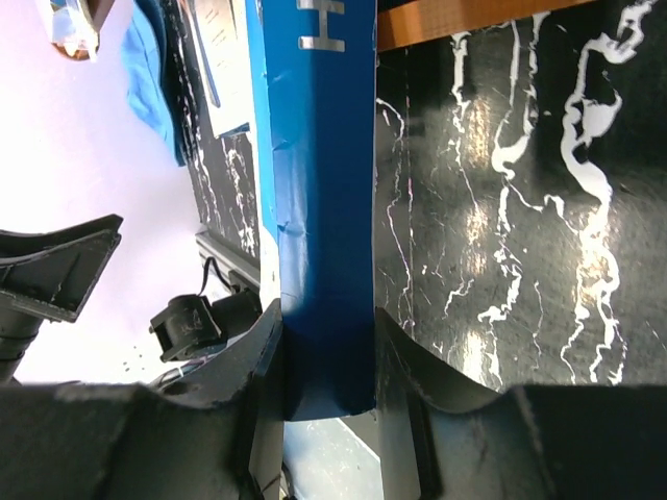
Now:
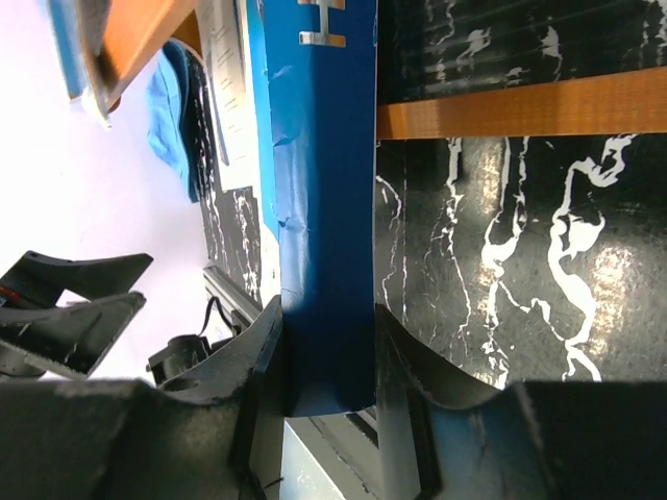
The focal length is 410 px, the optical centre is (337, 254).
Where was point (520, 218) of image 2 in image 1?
[531, 113]
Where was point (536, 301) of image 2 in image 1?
[549, 198]
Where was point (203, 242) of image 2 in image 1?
[194, 206]
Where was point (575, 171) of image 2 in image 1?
[590, 51]
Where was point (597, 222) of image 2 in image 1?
[613, 102]
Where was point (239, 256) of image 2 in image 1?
[233, 214]
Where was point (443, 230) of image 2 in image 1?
[449, 142]
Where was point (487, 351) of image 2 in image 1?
[499, 259]
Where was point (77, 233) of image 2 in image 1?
[63, 203]
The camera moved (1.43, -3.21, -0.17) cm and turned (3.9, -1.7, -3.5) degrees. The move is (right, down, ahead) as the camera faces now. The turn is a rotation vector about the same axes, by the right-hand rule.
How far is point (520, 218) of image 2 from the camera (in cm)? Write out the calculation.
In image 1: (531, 113)
Lens distortion: small
Without the rotation = (531, 113) rotated by (-3.9, 1.7, 3.5) degrees = (549, 154)
Parallax in y = 154 − 218 = -64 px
Pixels from centre = 154 − 254 = -100 px
Depth = (focal length × move down − pixels from centre × move ahead) ÷ parallax = (410 × (-3.21) − (-100) × (-0.17)) ÷ (-64) = (-1316.1 − 17) ÷ (-64) = -1333.1 ÷ (-64) = 20.8 cm
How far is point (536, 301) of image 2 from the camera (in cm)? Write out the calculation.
In image 1: (549, 198)
Lens distortion: small
Without the rotation = (549, 198) rotated by (-3.9, 1.7, 3.5) degrees = (566, 239)
Parallax in y = 239 − 301 = -62 px
Pixels from centre = 239 − 254 = -15 px
Depth = (focal length × move down − pixels from centre × move ahead) ÷ parallax = (410 × (-3.21) − (-15) × (-0.17)) ÷ (-62) = (-1316.1 − 2.55) ÷ (-62) = -1318.65 ÷ (-62) = 21.3 cm
